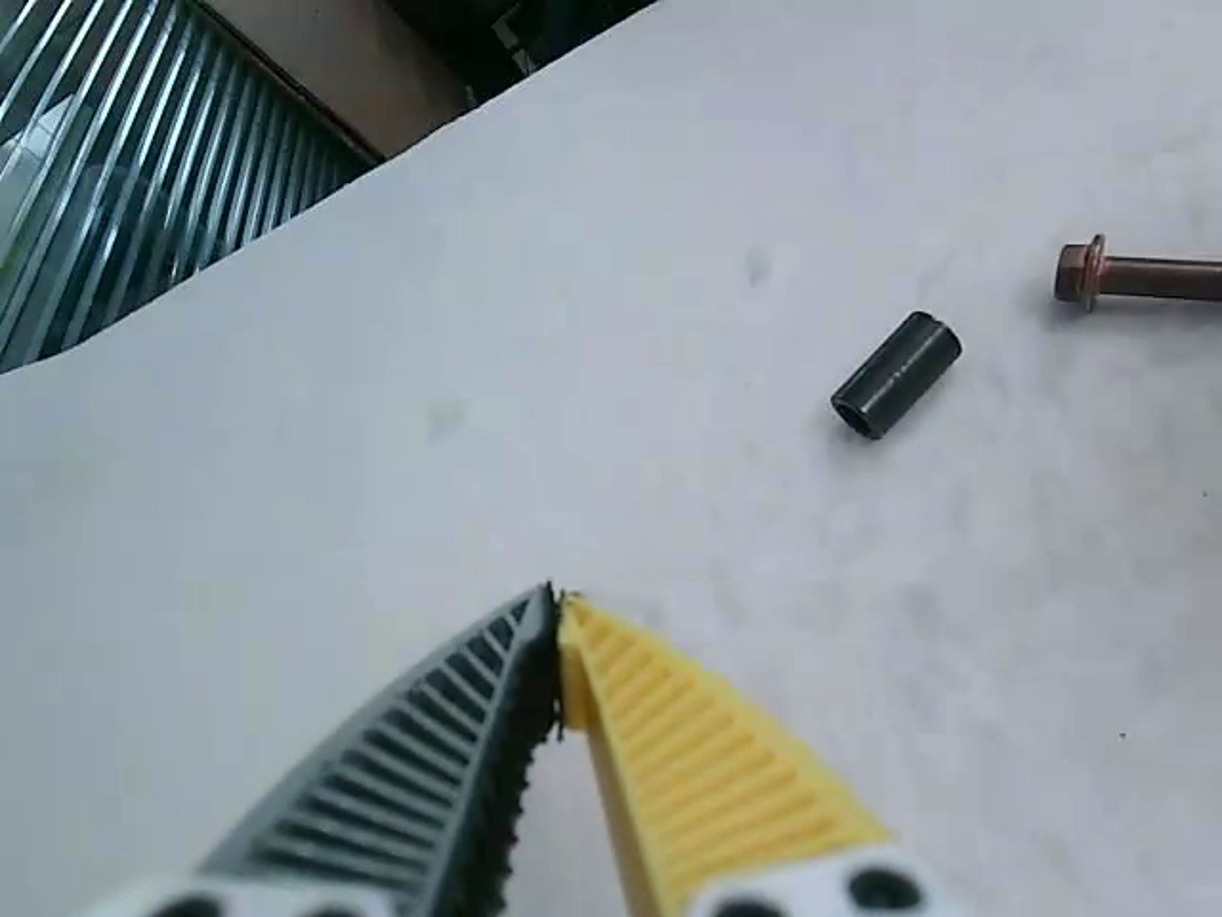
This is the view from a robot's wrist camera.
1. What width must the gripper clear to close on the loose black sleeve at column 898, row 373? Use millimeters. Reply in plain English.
The width of the loose black sleeve at column 898, row 373 is 18 millimeters.
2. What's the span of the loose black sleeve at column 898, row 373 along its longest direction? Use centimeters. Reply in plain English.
The object referred to as the loose black sleeve at column 898, row 373 is roughly 3.9 centimeters long.
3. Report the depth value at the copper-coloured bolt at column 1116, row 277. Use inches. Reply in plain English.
Seen from the camera, the copper-coloured bolt at column 1116, row 277 lies at a depth of 9.4 inches.
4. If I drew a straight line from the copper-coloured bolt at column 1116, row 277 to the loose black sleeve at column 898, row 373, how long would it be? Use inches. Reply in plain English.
The Euclidean distance from the copper-coloured bolt at column 1116, row 277 to the loose black sleeve at column 898, row 373 measures 2.5 inches.
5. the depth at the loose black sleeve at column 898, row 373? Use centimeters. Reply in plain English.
The loose black sleeve at column 898, row 373 sits 25.0 centimeters from the camera.
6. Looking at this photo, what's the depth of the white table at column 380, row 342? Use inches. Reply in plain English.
The distance from the camera to the white table at column 380, row 342 is 17.4 inches.
